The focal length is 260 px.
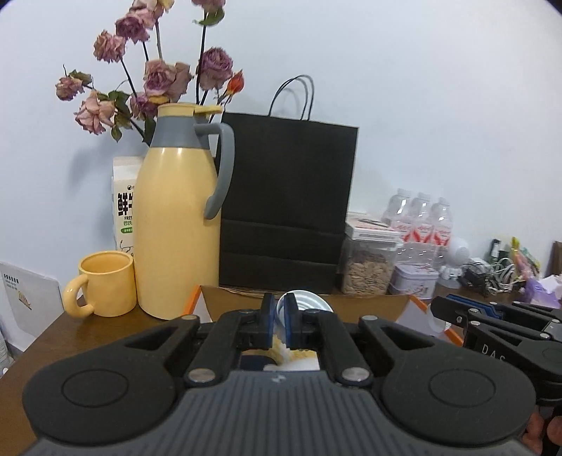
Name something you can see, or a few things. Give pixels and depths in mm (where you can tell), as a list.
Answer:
- yellow thermos jug [176, 228]: 329 mm
- white screw cap [305, 302]
- open cardboard box [369, 305]: 372 mm
- black paper bag [288, 207]: 480 mm

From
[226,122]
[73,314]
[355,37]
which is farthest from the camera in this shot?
[355,37]

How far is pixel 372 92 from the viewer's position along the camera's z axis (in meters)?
0.526

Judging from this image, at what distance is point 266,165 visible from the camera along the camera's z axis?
18.30 inches

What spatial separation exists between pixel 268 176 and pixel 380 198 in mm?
293

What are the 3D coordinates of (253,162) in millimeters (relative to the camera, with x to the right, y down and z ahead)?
(-47, -131, 463)

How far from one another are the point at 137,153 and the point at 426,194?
0.707 metres

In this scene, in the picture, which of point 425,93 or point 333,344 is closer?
point 333,344

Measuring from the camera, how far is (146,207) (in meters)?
0.320

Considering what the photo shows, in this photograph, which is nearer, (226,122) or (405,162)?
(226,122)

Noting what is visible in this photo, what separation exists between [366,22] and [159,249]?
68.4cm

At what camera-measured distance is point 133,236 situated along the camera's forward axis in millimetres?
347

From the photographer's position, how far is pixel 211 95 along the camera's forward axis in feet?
1.627

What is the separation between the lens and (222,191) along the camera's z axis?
32.2 centimetres

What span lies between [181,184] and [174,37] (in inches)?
17.92

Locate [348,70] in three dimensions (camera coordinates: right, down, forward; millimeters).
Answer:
(160, -382, 510)

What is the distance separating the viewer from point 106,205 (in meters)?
0.569

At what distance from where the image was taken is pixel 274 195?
47.6 cm
